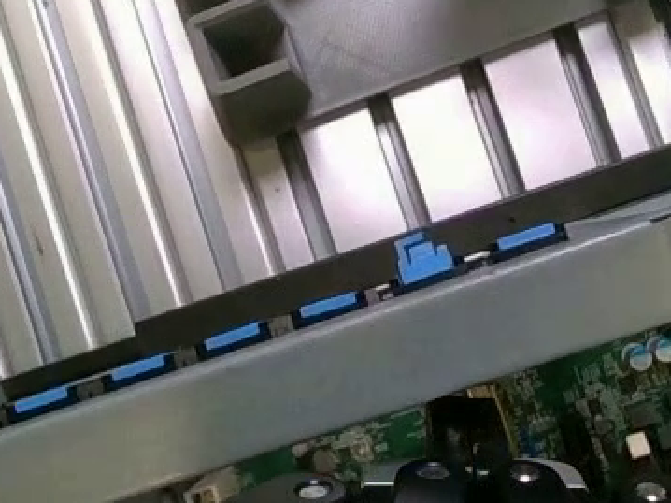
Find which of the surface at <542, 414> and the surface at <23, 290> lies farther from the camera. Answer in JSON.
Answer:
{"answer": "surface at <23, 290>"}
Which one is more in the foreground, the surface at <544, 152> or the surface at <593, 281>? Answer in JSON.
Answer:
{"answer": "surface at <593, 281>"}
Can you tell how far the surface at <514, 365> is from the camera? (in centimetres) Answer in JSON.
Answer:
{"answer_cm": 11.8}
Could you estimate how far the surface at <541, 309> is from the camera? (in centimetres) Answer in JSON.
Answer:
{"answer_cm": 11.8}
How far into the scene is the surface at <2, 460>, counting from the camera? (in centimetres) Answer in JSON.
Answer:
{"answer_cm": 13.1}
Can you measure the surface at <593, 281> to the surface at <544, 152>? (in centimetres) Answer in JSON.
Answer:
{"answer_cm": 17.8}
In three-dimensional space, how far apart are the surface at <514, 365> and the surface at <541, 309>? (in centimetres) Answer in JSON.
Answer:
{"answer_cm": 1.0}
